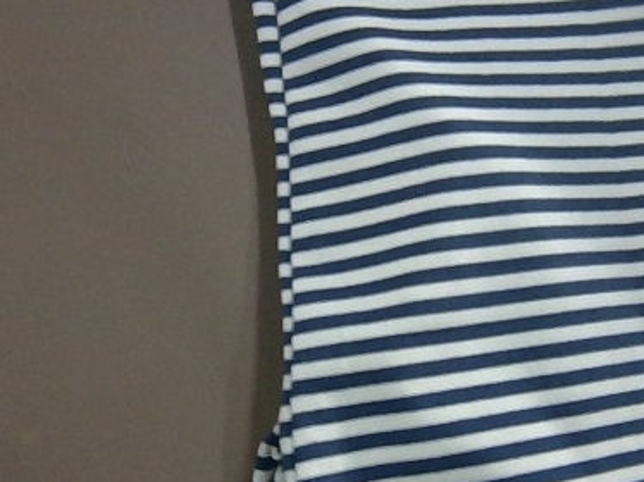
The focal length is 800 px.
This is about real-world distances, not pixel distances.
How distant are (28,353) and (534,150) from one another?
127 mm

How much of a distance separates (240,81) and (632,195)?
3.92 inches

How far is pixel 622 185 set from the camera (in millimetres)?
201

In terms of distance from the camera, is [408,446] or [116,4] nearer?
[408,446]

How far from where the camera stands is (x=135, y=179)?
18.4cm

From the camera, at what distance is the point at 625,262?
0.194 metres

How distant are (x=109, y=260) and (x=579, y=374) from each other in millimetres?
111

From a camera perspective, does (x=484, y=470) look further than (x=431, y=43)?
No

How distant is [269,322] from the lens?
18.0cm

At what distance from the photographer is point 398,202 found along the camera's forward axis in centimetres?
18.9

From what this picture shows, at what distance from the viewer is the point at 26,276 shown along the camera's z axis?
17.5 cm

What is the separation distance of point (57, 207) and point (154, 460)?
2.39 inches

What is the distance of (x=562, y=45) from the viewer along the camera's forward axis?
21.2cm

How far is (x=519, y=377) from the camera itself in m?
0.182

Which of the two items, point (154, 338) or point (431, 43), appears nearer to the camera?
point (154, 338)

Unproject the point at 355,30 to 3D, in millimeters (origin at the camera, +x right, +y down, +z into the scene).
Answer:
(8, -52, 201)

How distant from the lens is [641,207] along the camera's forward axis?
0.199 m

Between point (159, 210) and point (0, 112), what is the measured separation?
4.3cm

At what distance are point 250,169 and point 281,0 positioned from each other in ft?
0.151

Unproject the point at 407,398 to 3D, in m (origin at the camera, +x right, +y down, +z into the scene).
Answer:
(0.019, 0.035, 0.176)

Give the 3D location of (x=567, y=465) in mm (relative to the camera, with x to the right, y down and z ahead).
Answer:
(55, 50, 177)
